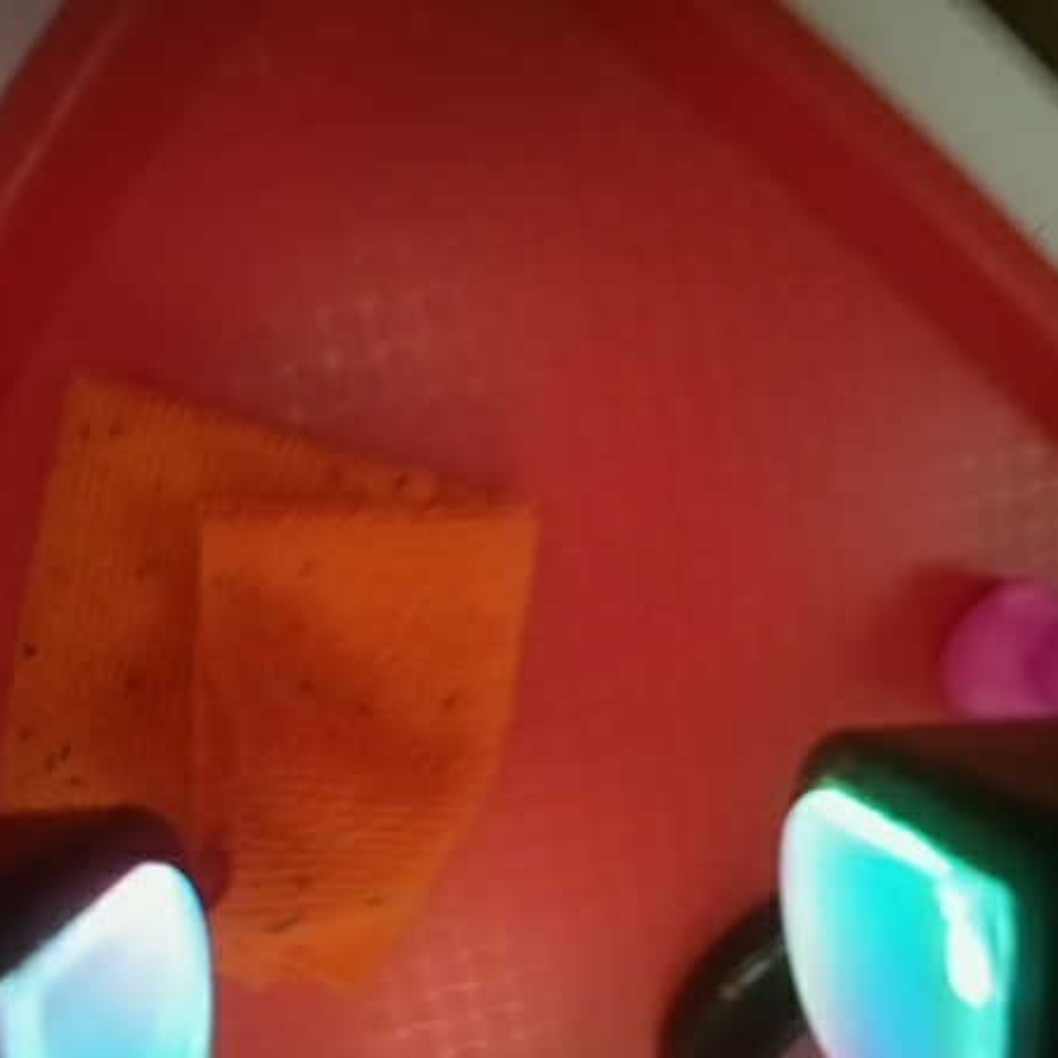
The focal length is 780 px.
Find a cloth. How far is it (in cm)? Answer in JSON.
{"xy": [284, 712], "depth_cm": 12.1}
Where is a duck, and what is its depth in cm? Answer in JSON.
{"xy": [1042, 650], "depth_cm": 14.0}
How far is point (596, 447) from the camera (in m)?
0.132
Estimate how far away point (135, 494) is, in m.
0.116
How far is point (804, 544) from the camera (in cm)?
14.3
